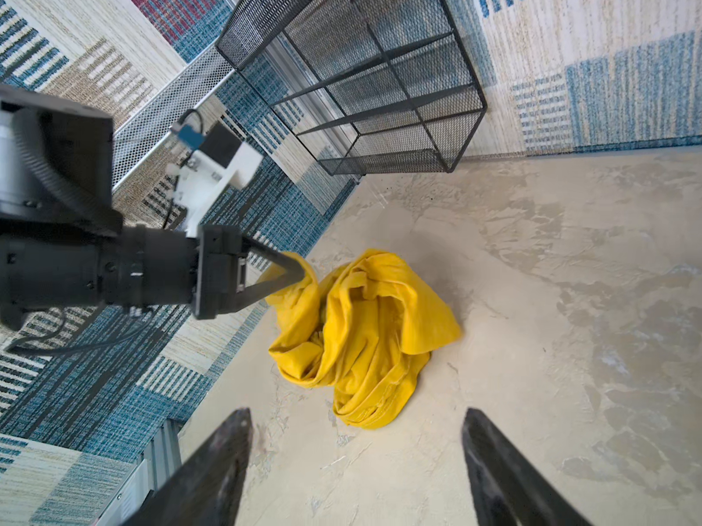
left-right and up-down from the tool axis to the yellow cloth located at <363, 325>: right by 0.009 m, down by 0.110 m
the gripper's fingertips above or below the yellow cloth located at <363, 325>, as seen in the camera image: below
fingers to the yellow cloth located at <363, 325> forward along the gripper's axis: 0.186 m
